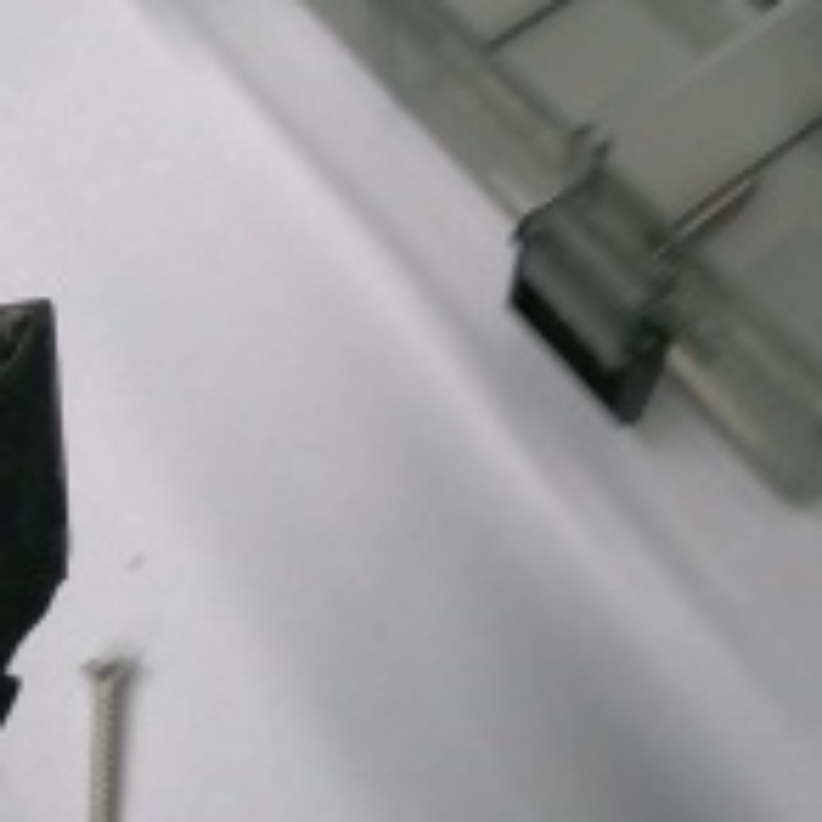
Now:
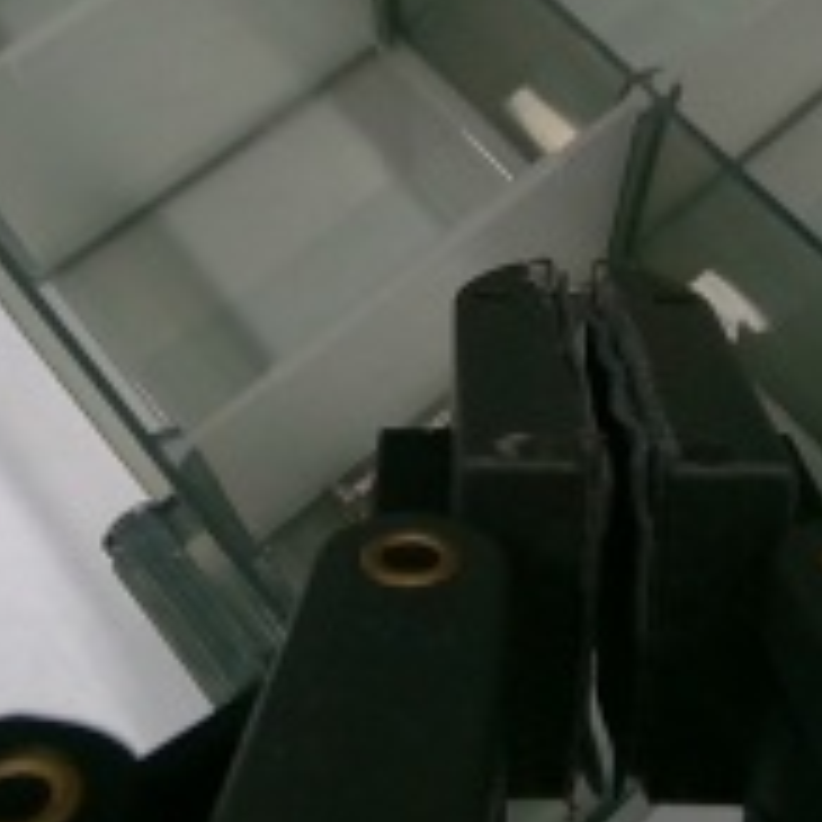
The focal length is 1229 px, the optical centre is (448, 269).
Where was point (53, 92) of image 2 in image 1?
out of view
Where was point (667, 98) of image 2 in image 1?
out of view
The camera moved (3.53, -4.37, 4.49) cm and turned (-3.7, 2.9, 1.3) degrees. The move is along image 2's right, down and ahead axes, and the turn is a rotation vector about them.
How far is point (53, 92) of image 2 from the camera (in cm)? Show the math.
Match in image 1: out of view, so can't triangulate
Estimated depth ≈ 14.1 cm
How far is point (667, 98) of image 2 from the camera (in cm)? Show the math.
Match in image 1: out of view, so can't triangulate
Estimated depth ≈ 13.0 cm
